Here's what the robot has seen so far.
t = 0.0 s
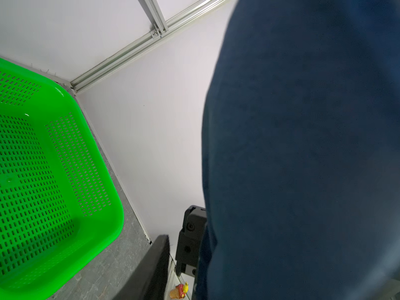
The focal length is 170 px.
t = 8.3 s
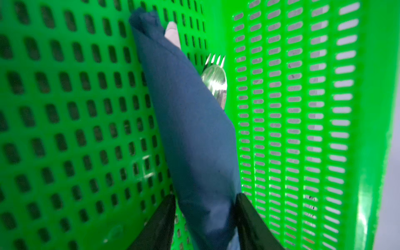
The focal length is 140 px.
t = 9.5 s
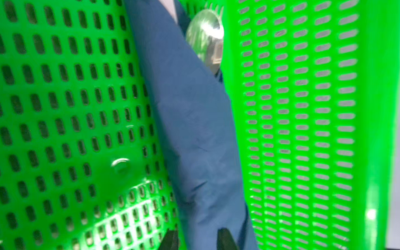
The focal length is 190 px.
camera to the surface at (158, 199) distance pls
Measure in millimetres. approximately 129 millimeters
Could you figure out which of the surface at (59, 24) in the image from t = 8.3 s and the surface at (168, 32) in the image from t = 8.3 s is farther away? the surface at (168, 32) in the image from t = 8.3 s
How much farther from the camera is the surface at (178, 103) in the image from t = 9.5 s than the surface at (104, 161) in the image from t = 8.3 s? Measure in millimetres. 30 millimeters
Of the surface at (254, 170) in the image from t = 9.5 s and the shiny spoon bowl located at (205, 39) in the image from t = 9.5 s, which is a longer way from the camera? the surface at (254, 170) in the image from t = 9.5 s
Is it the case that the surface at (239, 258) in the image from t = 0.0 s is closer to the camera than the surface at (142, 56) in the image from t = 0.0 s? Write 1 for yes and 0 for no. 1
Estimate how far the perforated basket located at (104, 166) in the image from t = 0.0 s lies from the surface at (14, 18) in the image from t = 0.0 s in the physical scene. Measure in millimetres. approximately 361 millimeters
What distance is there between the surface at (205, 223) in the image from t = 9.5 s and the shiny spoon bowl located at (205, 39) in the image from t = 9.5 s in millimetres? approximately 109 millimeters
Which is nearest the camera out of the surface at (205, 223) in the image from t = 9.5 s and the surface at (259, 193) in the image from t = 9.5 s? the surface at (205, 223) in the image from t = 9.5 s
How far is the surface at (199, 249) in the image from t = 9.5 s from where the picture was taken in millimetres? approximately 114 millimeters
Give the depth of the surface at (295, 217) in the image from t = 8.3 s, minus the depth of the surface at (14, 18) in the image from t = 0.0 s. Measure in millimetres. -222 millimeters
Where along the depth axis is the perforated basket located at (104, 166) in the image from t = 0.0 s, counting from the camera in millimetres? approximately 424 millimeters
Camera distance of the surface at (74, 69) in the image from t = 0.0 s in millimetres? approximately 611 millimeters
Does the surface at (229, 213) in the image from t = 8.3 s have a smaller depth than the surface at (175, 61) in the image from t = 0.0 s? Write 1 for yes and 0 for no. 1
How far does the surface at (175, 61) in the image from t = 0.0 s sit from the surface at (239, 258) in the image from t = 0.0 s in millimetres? approximately 706 millimeters
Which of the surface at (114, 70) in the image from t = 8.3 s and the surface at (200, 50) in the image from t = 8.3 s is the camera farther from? the surface at (200, 50) in the image from t = 8.3 s
